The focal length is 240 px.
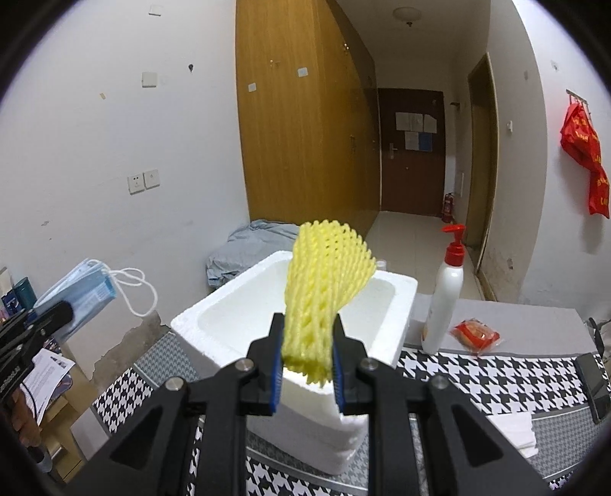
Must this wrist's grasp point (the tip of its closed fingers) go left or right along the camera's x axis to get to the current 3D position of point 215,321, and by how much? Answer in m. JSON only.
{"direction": "left", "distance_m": 0.088}

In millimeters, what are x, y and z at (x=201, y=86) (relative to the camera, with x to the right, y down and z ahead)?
(-600, -1001, 970)

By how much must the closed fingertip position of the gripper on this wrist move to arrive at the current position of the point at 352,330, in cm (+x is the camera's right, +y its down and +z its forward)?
(5.4, 4.8, 13.6)

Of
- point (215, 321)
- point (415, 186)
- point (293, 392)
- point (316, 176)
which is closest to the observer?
point (293, 392)

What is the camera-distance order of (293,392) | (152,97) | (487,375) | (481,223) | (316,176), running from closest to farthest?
1. (293,392)
2. (487,375)
3. (152,97)
4. (316,176)
5. (481,223)

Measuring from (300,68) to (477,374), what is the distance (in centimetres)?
153.0

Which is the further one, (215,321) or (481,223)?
(481,223)

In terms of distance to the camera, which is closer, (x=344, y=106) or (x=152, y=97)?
(x=152, y=97)

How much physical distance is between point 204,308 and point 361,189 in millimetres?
2276

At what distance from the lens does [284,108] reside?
3.897 feet

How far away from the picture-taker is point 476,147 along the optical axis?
1812 millimetres

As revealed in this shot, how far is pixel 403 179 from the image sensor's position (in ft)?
10.889

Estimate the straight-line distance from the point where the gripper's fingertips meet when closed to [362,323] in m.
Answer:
0.145

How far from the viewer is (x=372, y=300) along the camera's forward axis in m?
0.239

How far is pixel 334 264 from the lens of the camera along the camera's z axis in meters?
0.120

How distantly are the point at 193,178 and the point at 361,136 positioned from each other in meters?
1.701

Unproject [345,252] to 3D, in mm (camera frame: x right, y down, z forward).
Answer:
(22, -4, 131)

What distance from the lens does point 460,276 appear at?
0.258 metres

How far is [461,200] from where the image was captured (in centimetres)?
252.7

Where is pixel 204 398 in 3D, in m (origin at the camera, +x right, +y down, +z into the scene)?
(-0.033, 0.044, 0.060)

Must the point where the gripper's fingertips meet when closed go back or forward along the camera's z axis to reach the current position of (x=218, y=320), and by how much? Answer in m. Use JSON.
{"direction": "forward", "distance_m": 0.081}

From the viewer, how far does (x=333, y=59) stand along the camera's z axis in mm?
1162

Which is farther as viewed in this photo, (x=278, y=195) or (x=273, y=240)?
(x=278, y=195)

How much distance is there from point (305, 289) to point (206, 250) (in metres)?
1.331

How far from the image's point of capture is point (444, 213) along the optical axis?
306.9cm

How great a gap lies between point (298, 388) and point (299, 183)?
1.372 metres

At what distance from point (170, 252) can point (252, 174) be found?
0.764 metres
